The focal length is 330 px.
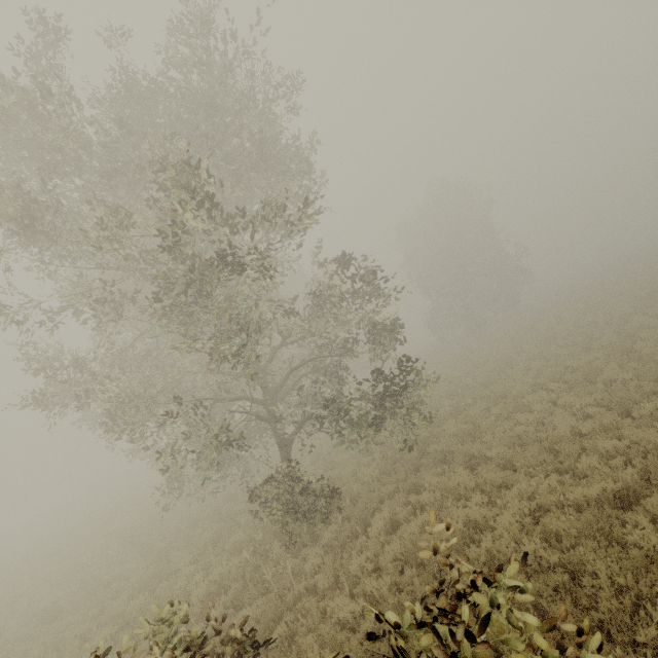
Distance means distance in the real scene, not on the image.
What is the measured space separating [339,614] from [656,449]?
299 inches

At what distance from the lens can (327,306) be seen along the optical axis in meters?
12.3

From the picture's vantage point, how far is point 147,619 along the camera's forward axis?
4.08 meters

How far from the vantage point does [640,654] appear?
4.05 m

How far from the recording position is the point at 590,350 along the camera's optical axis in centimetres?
1538

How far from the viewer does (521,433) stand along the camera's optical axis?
401 inches

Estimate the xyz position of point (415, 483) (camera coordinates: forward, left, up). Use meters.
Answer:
(9.95, -2.63, -4.68)

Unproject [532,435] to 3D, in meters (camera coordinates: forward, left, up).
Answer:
(10.01, -6.18, -3.24)

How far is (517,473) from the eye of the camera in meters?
8.42

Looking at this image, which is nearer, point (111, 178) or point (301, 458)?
point (111, 178)

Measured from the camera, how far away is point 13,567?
22719 mm

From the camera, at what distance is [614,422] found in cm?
836

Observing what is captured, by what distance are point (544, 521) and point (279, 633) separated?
5638 mm

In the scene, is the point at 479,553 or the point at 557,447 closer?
the point at 479,553

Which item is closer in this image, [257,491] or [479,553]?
[479,553]

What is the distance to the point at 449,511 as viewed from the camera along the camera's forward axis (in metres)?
7.65

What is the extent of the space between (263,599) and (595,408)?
1045 cm

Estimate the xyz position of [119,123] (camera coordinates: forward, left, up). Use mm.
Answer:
(9320, 5927, 5811)

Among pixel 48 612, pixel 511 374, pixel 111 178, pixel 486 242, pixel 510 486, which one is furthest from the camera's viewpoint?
pixel 486 242

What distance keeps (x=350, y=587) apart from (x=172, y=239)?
27.7ft

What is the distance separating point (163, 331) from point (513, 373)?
16226mm

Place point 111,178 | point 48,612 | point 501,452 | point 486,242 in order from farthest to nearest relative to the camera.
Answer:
point 486,242 > point 48,612 > point 111,178 > point 501,452

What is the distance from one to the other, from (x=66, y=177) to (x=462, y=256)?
3365cm
